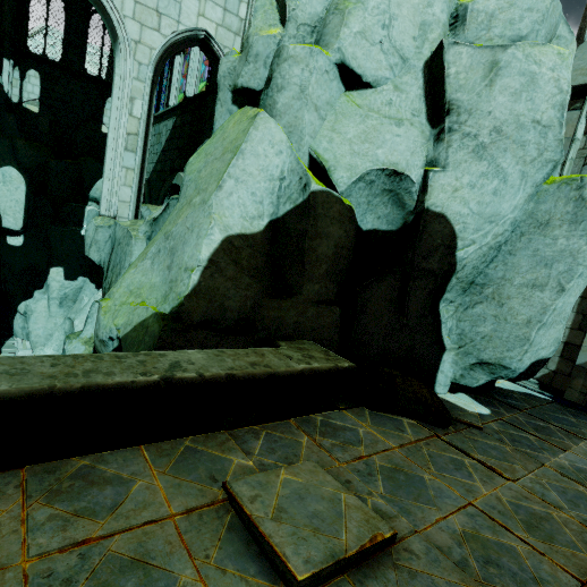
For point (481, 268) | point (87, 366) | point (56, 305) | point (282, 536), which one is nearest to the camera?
point (282, 536)

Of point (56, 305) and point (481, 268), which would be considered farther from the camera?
point (56, 305)

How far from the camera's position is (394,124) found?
5.86 meters

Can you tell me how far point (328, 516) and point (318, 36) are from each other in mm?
6456

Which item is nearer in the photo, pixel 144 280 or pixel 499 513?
pixel 499 513

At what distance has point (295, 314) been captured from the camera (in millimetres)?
5539

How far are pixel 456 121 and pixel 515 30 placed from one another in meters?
1.96

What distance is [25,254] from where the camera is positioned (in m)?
18.4

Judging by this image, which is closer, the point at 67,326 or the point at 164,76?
the point at 164,76

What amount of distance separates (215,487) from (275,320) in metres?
2.75

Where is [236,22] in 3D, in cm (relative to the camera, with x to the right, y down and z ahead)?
(-158, -730, 977)

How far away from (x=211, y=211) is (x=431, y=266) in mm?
3492

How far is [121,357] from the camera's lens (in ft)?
11.7

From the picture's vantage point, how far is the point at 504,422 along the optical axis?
612cm

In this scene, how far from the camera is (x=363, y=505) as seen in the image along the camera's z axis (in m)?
3.16

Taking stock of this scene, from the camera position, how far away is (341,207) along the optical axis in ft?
18.5

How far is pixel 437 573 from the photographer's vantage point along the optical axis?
276cm

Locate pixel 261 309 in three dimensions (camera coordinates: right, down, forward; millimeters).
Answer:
(-509, 249, 5464)

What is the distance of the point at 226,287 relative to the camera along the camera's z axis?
5.12 meters

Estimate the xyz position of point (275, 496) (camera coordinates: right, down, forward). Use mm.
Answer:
(-158, 1709, 3022)

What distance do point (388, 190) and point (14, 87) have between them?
2332 centimetres

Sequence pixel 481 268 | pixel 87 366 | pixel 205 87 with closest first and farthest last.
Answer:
pixel 87 366
pixel 481 268
pixel 205 87

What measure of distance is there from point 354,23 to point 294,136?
1863 mm
